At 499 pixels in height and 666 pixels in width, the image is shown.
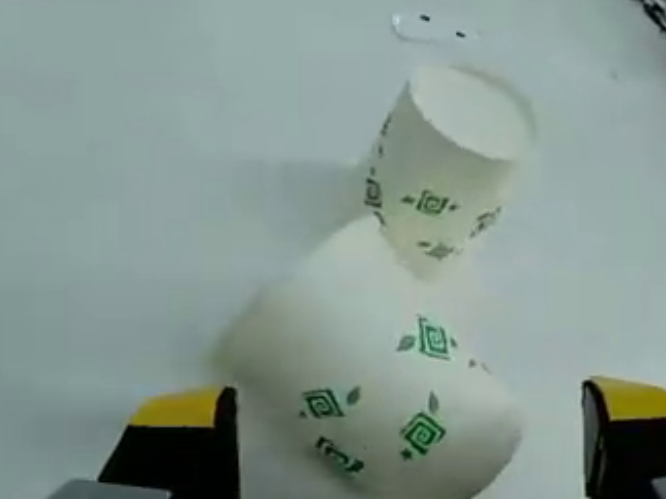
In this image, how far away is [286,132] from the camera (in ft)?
0.769

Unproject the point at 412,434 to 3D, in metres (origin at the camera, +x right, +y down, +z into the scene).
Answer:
(0.019, 0.051, 0.110)

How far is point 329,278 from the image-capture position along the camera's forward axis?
0.375 feet

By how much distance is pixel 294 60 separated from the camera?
27.0cm

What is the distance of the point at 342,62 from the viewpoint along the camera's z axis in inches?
10.95

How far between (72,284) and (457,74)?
186 mm

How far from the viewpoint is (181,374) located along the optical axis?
16.0cm

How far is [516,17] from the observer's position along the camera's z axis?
0.392 metres

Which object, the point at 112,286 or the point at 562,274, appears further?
the point at 562,274

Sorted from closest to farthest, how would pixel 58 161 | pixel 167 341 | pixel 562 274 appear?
pixel 167 341 < pixel 58 161 < pixel 562 274

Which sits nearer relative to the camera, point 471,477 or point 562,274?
point 471,477

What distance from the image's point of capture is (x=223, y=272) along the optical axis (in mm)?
186

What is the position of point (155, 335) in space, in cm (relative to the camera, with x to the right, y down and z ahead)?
(-7.3, 3.7, 16.6)

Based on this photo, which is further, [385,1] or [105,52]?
[385,1]

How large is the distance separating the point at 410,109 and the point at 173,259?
119mm

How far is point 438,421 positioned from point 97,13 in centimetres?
34.4

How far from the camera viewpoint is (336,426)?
0.373 ft

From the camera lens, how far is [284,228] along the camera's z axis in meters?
0.203

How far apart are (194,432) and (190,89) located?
8.15 inches

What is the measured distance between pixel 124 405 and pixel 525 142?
0.599 feet

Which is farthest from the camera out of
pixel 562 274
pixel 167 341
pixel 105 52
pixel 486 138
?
pixel 105 52

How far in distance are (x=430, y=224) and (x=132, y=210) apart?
0.447 feet

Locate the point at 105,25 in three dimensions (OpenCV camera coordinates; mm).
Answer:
(-175, -153, 258)
